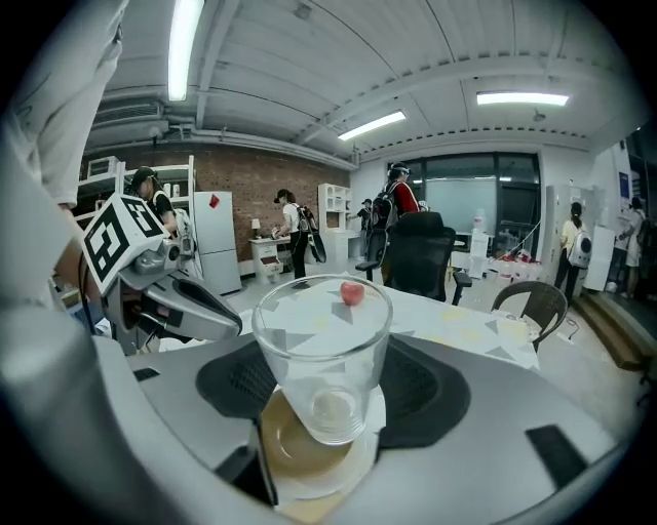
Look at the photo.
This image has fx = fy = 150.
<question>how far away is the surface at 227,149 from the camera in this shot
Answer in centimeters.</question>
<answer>about 225.9 cm</answer>
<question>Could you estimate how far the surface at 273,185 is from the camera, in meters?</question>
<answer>about 2.999 m</answer>
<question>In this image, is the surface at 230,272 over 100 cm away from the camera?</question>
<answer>yep</answer>
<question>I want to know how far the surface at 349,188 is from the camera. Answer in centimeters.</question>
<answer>about 436.2 cm</answer>
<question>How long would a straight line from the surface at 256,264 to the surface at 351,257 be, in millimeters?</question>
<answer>about 2293 mm</answer>
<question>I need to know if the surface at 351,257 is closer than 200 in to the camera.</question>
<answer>yep</answer>
